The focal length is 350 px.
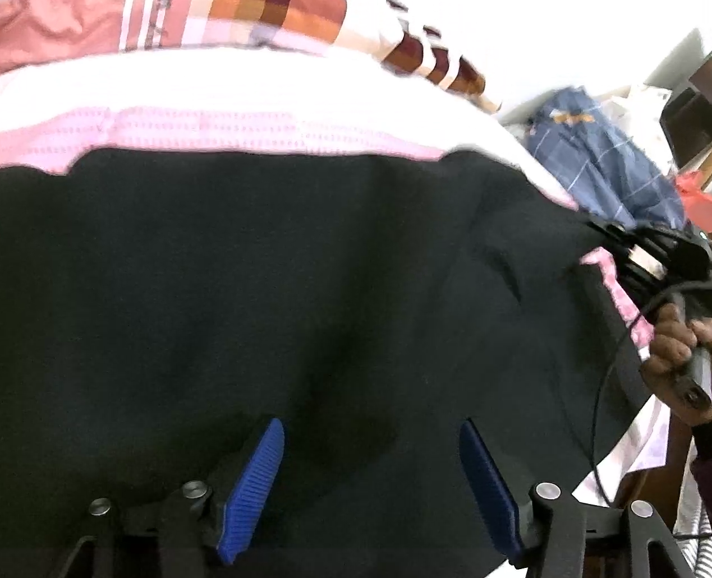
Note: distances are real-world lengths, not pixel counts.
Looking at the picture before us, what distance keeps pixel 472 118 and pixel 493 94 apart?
0.13 meters

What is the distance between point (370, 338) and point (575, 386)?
0.582 feet

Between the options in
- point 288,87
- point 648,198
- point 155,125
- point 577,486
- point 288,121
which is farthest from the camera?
point 648,198

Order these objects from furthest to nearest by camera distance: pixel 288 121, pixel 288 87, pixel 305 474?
pixel 288 87
pixel 288 121
pixel 305 474

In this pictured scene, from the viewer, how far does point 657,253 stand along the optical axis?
0.692 ft

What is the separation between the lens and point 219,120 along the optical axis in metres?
0.23

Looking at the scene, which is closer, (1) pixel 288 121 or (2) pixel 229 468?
(2) pixel 229 468

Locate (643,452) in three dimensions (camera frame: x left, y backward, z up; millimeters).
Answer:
(-386, -302, -203)

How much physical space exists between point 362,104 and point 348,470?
0.36 metres

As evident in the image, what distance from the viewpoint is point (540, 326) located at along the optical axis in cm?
23.1

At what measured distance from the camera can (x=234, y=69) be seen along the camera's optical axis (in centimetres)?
29.4

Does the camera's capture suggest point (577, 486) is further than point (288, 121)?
No

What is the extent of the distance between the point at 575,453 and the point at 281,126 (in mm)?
333

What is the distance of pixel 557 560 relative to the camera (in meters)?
0.04

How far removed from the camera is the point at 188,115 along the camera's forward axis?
224 mm

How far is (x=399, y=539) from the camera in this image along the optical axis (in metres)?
0.11

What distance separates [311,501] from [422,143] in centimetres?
35.2

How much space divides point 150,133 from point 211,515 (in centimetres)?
24.1

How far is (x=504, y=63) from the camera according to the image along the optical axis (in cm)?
63.6

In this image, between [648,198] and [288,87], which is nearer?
[288,87]

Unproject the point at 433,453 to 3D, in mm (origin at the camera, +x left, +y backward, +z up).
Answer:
(-36, -144, -75)

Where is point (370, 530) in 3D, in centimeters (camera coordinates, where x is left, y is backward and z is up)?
(-0.5, -11.3, -9.5)

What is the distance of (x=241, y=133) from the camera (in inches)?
9.23
